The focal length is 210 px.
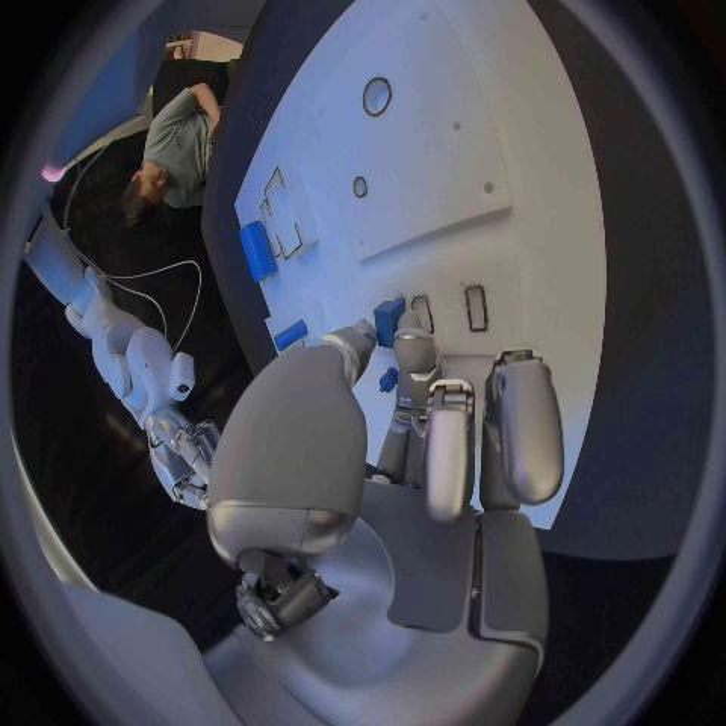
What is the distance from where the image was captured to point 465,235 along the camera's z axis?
103 millimetres

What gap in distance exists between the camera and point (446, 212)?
3.88 inches

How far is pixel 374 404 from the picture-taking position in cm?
22.4

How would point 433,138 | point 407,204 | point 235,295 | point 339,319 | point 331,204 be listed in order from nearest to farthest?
point 433,138
point 407,204
point 331,204
point 339,319
point 235,295

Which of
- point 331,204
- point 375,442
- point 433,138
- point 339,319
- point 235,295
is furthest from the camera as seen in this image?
point 235,295

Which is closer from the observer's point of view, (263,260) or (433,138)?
(433,138)

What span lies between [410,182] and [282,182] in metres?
0.118

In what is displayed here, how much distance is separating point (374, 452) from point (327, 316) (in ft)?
0.514

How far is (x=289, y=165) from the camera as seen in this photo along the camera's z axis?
14.7cm

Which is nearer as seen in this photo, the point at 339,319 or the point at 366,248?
the point at 366,248

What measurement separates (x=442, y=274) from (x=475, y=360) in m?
0.051

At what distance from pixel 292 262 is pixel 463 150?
0.184 meters

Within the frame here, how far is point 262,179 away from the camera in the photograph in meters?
0.184

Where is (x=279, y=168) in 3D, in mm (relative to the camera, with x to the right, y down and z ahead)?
(-78, -138, 142)

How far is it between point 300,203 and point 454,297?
0.145 meters

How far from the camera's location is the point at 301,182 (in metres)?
0.155

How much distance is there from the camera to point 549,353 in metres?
0.095

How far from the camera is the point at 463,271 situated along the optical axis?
0.355 ft

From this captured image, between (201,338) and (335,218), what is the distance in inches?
30.21

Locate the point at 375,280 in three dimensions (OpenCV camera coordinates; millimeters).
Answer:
(7, -51, 152)

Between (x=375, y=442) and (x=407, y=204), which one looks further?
(x=375, y=442)

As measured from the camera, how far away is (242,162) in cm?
20.1

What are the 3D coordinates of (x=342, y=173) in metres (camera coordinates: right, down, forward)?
(-0.018, -0.112, 0.127)
